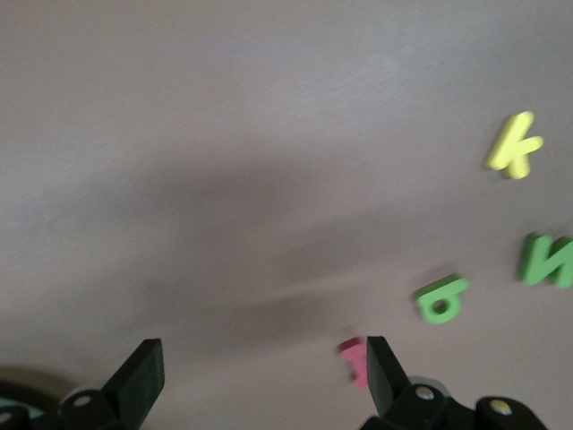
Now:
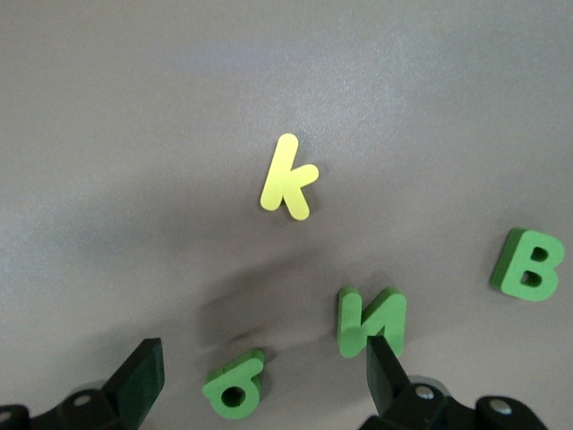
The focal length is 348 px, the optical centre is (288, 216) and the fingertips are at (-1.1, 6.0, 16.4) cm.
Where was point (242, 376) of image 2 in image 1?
[450, 291]
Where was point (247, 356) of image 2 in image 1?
[454, 277]
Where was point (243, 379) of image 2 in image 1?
[451, 293]
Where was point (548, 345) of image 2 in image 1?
out of view
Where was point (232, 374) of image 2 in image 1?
[442, 290]
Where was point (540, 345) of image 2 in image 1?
out of view
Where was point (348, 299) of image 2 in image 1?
[542, 240]
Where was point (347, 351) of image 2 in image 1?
[532, 279]
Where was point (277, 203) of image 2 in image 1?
[504, 165]
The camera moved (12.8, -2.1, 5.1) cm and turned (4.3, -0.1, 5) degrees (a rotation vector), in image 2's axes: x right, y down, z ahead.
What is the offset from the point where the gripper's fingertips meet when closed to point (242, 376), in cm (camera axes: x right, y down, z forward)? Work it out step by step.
Same point in image 1: (450, 291)
Lens distortion: small
With the camera's turn undone = (450, 291) rotated by (-4.3, 0.1, -5) degrees = (461, 304)
Parallax in x = 461 - 242 = 219 px
Pixels from centre = 461 - 288 = 173 px
Depth = (focal length × move right - pixels from centre × move ahead) / parallax = (348 × 12.8 - 173 × 5.1) / 219 = (4454.4 - 882.3) / 219 = 3572.1 / 219 = 16.3 cm
Right of the camera = (x - centre x) × depth / focal length = (242 - 288) × 16.3 / 348 = -2.2 cm
Down from the camera = (y - centre y) × depth / focal length = (376 - 216) × 16.3 / 348 = 7.5 cm
From the fingertips = (right, down, depth) - fingertips = (-2.2, 7.5, 16.3) - (-1.1, 6.0, 16.4) = (-1.1, 1.5, -0.1) cm
Between the fingers? maybe
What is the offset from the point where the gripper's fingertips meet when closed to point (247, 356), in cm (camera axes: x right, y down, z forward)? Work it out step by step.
Same point in image 1: (454, 277)
Lens distortion: small
With the camera's turn undone = (454, 277) rotated by (-4.3, 0.1, -5) degrees = (463, 289)
Parallax in x = 463 - 247 = 216 px
Pixels from centre = 463 - 288 = 175 px
Depth = (focal length × move right - pixels from centre × move ahead) / parallax = (348 × 12.8 - 175 × 5.1) / 216 = (4454.4 - 892.5) / 216 = 3561.9 / 216 = 16.5 cm
Right of the camera = (x - centre x) × depth / focal length = (247 - 288) × 16.5 / 348 = -1.9 cm
Down from the camera = (y - centre y) × depth / focal length = (356 - 216) × 16.5 / 348 = 6.6 cm
From the fingertips = (right, down, depth) - fingertips = (-1.9, 6.6, 16.5) - (-1.1, 6.0, 16.4) = (-0.8, 0.6, 0.1) cm
Between the fingers? yes
